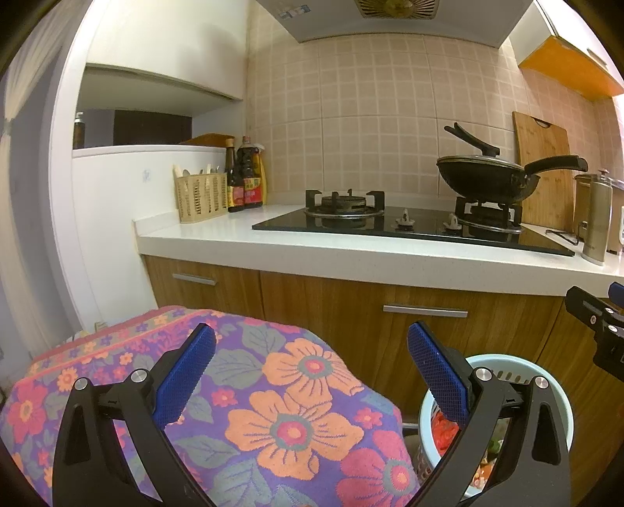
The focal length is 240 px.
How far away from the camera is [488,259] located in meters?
0.29

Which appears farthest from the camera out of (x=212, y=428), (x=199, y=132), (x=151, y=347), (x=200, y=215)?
(x=199, y=132)

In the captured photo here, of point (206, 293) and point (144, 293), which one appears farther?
point (144, 293)

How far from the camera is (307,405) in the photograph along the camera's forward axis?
0.698 ft

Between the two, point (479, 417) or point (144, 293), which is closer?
point (479, 417)

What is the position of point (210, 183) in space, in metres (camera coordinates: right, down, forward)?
(-0.318, -0.233, 0.684)

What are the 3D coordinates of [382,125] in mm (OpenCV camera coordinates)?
(266, -493, 771)

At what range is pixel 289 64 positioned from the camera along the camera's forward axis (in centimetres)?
78.3

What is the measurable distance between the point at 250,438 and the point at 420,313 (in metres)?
0.30

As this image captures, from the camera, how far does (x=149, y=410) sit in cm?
4.4

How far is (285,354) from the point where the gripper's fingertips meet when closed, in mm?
180

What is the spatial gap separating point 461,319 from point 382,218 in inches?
11.62

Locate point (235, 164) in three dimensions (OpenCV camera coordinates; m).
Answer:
(-0.277, -0.339, 0.792)

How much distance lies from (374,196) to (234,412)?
0.58 meters

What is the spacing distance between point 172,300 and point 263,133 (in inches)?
30.06

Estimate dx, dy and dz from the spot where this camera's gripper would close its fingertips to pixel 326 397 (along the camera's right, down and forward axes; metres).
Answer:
(0.016, 0.112, 0.091)

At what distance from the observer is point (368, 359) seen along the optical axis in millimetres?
419

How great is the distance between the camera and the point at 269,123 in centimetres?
90.3

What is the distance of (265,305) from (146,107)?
96.6 cm

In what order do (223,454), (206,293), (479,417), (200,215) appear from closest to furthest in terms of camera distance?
(479,417) < (223,454) < (206,293) < (200,215)

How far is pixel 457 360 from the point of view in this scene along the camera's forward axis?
70mm

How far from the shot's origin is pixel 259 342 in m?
0.31

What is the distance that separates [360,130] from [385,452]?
0.93m

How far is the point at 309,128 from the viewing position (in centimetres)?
86.3

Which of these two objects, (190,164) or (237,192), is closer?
(190,164)

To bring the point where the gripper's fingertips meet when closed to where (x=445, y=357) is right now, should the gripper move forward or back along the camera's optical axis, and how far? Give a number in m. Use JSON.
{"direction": "back", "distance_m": 0.058}

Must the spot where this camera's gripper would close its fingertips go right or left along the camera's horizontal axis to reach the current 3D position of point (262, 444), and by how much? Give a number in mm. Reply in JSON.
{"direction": "left", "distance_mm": 45}
